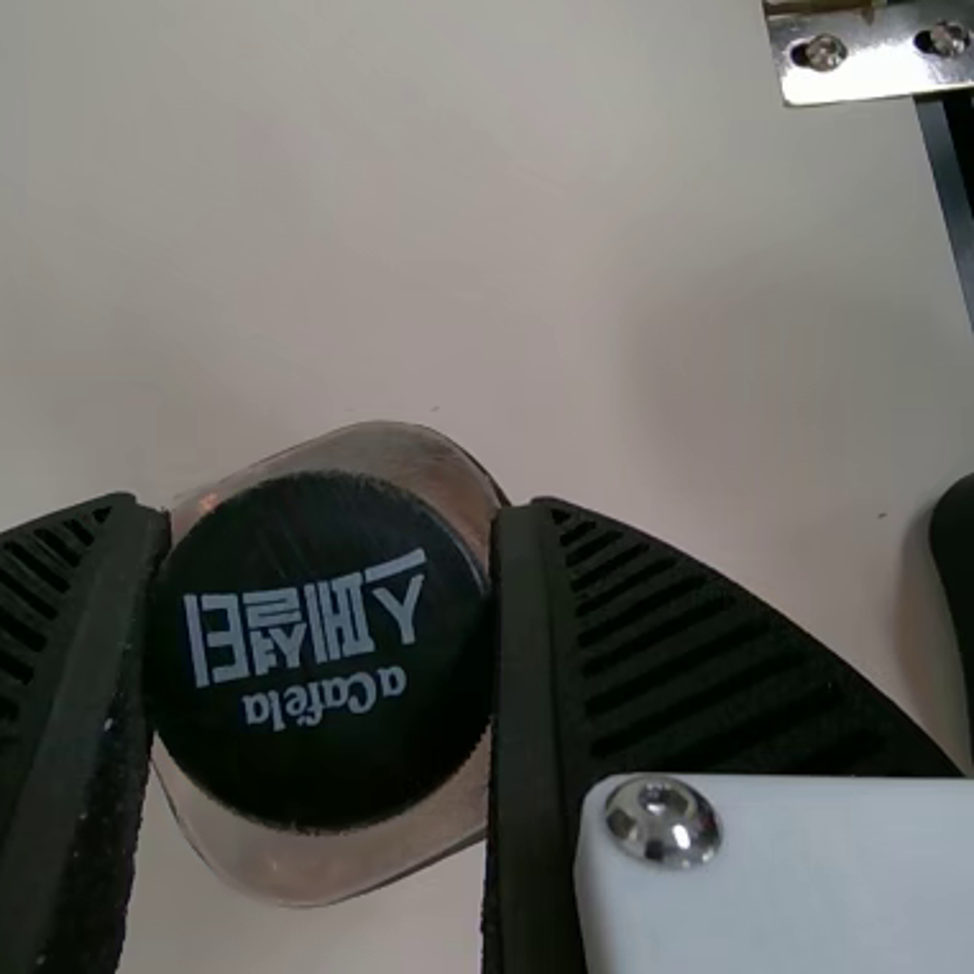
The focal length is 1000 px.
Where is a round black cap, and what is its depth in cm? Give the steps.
Position in the image: (318, 650)
Endpoints: (318, 474), (318, 829)
Apparent span = 829 - 474 = 355 px
Real span ≈ 3.8 cm
Depth = focal length · real span / apparent span = 1000 · 3.8 / 355 = 10.7 cm
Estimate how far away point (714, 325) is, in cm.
28.8
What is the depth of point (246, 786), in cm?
10.4
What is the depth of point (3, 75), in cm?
31.7
